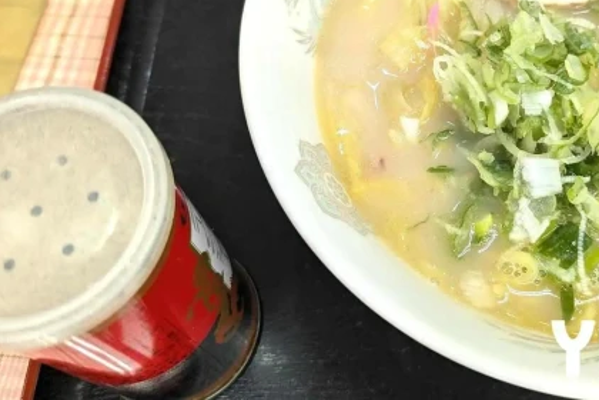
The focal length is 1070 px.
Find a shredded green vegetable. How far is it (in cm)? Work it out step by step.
Location: (545, 135)
Edge pixels: (505, 9), (588, 292)
Apparent size = sqrt((588 - 505)**2 + (292 - 9)**2) = 295 px
True size ~ 8.5 cm
Depth = focal length * true size / apparent size = 1070 * 8.5 / 295 = 30.8 cm
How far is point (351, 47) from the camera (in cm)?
34.4
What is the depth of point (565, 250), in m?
0.297
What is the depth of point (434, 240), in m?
0.307
